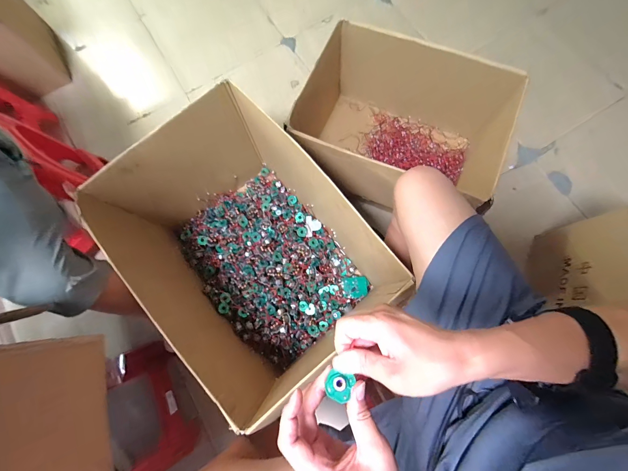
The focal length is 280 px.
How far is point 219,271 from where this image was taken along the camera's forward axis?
0.944m

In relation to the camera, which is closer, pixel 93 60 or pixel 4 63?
pixel 4 63

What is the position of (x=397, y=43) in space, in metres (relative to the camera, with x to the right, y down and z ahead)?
(0.257, -0.595, 0.872)

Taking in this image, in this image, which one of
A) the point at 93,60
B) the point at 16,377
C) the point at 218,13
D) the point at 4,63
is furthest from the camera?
the point at 93,60

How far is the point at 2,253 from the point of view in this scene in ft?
1.665

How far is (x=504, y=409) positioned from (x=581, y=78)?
1514mm

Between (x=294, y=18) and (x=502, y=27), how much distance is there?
0.986 m

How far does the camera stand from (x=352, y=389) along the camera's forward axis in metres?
0.281

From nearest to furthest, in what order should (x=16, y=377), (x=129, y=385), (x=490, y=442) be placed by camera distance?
1. (x=490, y=442)
2. (x=16, y=377)
3. (x=129, y=385)

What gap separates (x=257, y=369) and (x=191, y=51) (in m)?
1.360

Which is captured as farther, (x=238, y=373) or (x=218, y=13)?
(x=218, y=13)

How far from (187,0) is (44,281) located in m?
1.523

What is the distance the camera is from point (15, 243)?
517mm

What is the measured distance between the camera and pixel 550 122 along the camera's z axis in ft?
4.267

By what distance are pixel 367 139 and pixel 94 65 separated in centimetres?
163.4

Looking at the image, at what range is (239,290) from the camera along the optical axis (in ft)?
2.984

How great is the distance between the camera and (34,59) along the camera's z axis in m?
1.117

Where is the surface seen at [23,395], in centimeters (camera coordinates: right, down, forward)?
(-38.8, 21.3, 37.6)

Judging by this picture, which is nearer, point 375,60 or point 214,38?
point 375,60

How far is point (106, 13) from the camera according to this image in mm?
1479

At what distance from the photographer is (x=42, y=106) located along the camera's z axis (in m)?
1.185

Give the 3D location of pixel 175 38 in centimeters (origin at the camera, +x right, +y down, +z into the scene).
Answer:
(-63.4, -90.4, 129.2)

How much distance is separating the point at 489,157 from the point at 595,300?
0.448 metres
